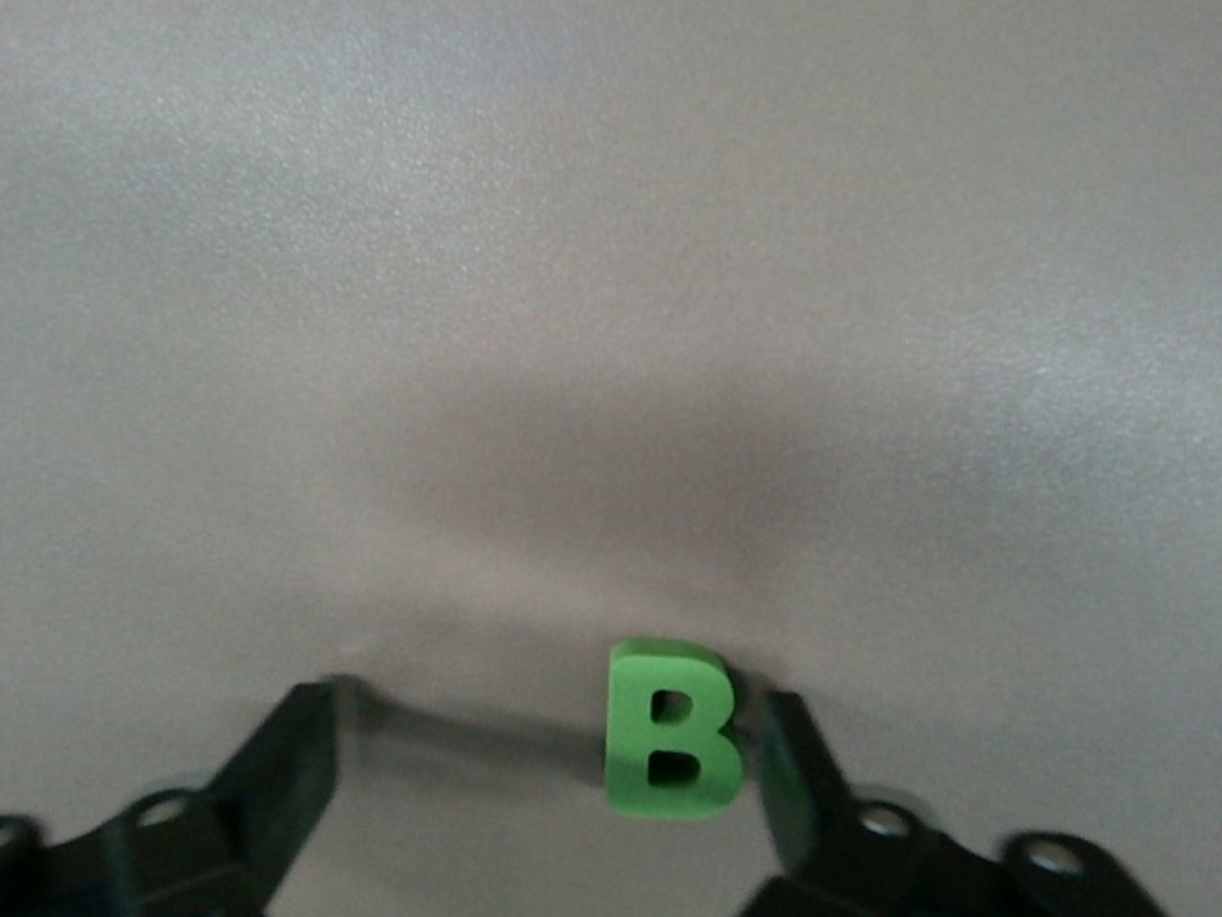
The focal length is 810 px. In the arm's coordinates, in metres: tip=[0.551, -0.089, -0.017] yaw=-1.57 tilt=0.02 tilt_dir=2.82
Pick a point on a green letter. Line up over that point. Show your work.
Green letter: pixel (672, 755)
Spot straight below the gripper: (548, 735)
Error right in the image ≈ 0.024 m
Error up in the image ≈ 0.003 m
Image right, in the arm's axes = (cos(yaw), sin(yaw)) = (cos(-1.57), sin(-1.57)) = (0.001, -1.000)
Image up, in the arm's axes = (-sin(yaw), cos(yaw)) = (1.000, 0.001)
Move = error right × image right + error up × image up = 0.024 × (0.001, -1.000) + 0.003 × (1.000, 0.001) = (0.003, -0.024) m
New position = tip + move = (0.551, -0.089) + (0.003, -0.024) = (0.554, -0.113) m
Length of the move = √(0.003² + (-0.024)²) = 0.024 m
Lined up before the move (within 0.02 m)? 0.024 ≥ 0.02, so no
